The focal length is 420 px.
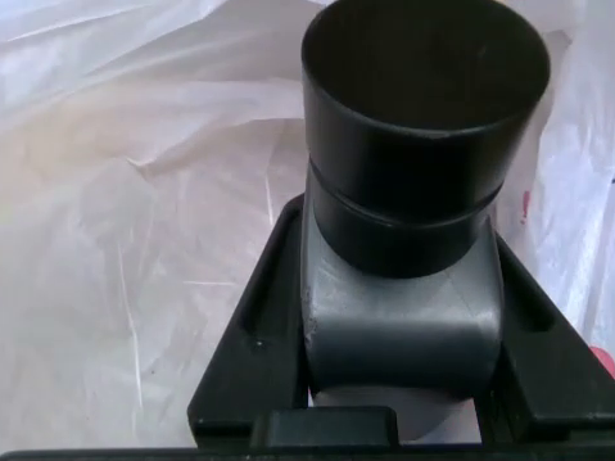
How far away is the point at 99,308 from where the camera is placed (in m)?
0.177

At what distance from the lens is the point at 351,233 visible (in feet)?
0.231

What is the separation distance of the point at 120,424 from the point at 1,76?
124 millimetres

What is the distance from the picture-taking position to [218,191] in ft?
0.627

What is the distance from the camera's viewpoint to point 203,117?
0.177m

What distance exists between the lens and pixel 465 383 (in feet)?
0.258

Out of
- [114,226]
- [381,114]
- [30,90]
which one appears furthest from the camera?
[114,226]

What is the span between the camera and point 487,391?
8.3 centimetres

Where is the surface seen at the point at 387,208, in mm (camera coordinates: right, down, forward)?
(12, -3, 61)

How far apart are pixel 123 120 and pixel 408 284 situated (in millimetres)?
139

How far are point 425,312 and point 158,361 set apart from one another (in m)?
0.129

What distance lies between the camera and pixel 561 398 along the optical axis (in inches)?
2.64

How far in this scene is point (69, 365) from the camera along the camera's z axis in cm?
16.8

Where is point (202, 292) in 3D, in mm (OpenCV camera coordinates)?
(-44, 26, 181)

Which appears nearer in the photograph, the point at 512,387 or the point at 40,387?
the point at 512,387

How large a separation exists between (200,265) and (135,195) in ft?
0.139

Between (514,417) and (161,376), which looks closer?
(514,417)

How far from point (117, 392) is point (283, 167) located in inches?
4.38

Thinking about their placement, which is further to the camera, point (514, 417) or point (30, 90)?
point (30, 90)

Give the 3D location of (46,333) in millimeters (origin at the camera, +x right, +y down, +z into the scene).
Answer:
(-101, 40, 170)

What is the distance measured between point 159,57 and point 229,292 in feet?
0.308

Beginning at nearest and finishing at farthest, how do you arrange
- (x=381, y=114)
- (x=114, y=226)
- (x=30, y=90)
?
(x=381, y=114)
(x=30, y=90)
(x=114, y=226)

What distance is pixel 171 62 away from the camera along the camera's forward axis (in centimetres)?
15.2
